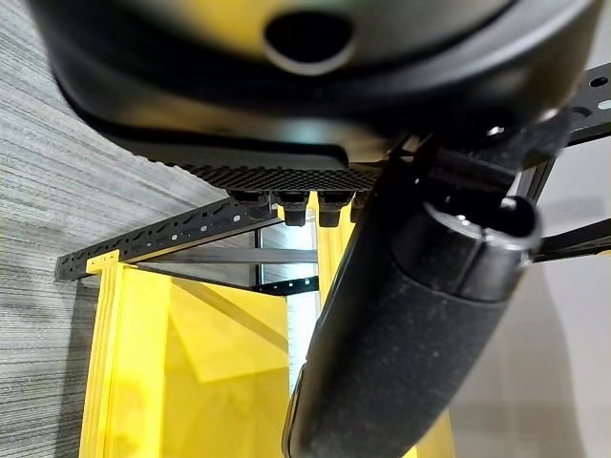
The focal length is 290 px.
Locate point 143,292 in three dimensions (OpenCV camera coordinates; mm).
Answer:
(-295, 88, 487)

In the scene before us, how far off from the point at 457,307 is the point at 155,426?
0.565 m

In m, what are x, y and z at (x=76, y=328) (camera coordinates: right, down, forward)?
(-0.461, 0.169, 0.550)

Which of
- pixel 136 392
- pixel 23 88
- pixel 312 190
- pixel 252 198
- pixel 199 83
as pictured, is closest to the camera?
pixel 199 83

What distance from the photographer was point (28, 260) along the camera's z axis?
507mm

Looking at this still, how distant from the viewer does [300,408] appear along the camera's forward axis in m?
0.103

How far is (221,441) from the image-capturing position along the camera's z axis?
1.812 ft

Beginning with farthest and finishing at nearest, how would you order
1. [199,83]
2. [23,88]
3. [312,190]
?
[23,88]
[312,190]
[199,83]

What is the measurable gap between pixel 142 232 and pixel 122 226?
24.1 cm

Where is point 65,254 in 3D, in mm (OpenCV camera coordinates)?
(-487, 27, 555)

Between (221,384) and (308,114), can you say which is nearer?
(308,114)

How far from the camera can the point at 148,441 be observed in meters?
0.447

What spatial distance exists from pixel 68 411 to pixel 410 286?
0.713m

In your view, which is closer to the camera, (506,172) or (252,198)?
(506,172)

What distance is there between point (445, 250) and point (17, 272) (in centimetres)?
69.7

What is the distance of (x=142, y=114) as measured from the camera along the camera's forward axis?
5.4cm

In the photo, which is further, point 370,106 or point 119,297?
point 119,297

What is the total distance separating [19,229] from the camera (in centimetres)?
50.4

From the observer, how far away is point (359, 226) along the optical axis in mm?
75

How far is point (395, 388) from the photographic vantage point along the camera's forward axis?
78 mm

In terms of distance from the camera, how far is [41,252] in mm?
526

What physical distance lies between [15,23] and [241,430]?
0.920 m

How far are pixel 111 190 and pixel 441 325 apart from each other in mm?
765
